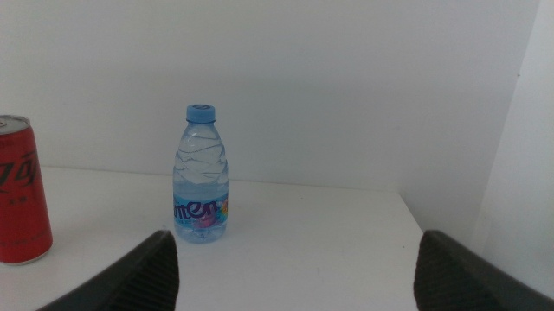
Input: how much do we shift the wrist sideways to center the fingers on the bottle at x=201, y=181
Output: Left 9.4 cm.
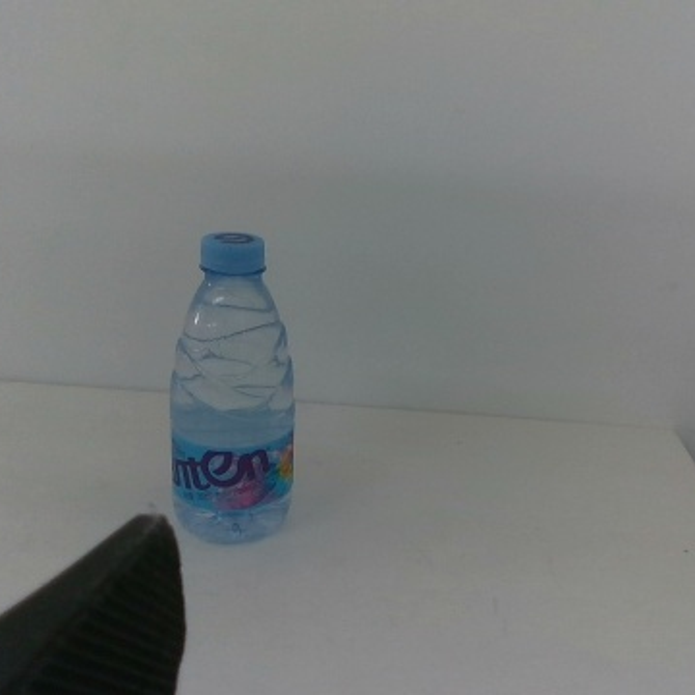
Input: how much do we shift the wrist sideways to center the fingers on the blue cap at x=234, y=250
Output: Left 9.2 cm.
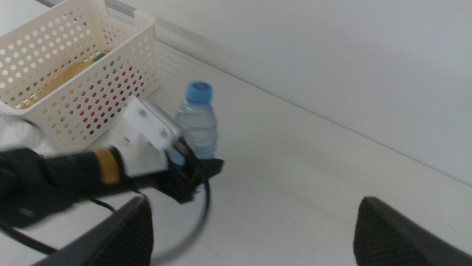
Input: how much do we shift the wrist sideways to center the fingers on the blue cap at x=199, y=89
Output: Left 4.9 cm.
